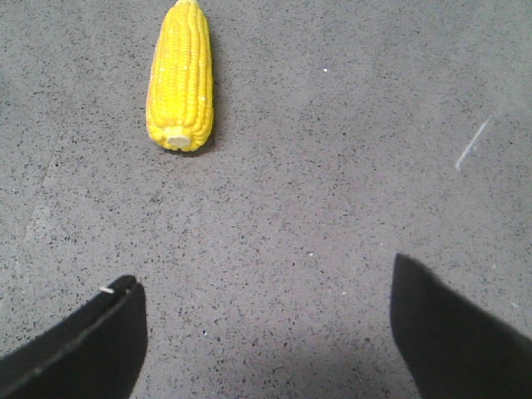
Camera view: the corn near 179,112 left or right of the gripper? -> left
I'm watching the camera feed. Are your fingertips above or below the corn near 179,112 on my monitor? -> below
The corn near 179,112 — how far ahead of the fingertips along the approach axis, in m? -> 0.204 m
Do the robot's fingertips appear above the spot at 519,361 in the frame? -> yes
